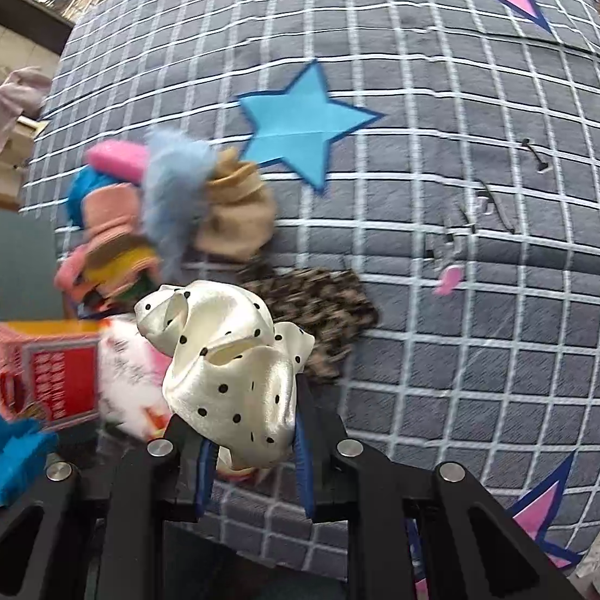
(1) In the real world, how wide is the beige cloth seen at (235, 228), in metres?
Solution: Around 0.051 m across.
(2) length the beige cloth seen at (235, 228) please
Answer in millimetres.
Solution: around 73 mm
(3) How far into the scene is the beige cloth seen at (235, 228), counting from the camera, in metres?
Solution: Maybe 0.239 m.
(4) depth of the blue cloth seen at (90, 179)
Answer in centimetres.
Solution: Roughly 28.9 cm from the viewpoint.
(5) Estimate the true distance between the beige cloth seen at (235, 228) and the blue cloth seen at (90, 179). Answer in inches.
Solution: 6.7 in
